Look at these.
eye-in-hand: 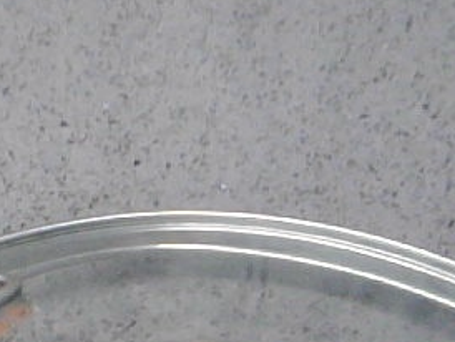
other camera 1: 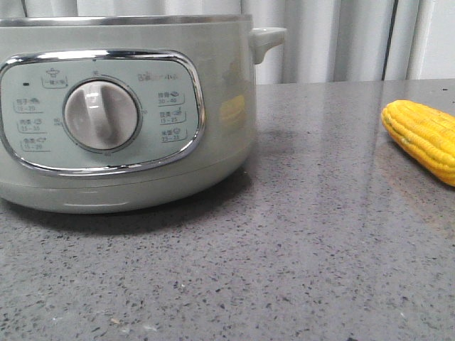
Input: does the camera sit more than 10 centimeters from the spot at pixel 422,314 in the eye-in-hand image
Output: yep
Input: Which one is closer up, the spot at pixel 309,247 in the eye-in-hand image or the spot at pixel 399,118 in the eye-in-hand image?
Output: spot at pixel 309,247 in the eye-in-hand image
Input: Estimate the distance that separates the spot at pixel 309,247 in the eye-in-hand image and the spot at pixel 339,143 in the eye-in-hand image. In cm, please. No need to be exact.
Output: 6
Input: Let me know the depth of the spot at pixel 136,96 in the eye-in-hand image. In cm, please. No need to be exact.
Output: 30
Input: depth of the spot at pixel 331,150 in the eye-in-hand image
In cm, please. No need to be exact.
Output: 29
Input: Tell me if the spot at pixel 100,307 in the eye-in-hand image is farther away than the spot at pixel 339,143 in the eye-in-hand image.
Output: nope
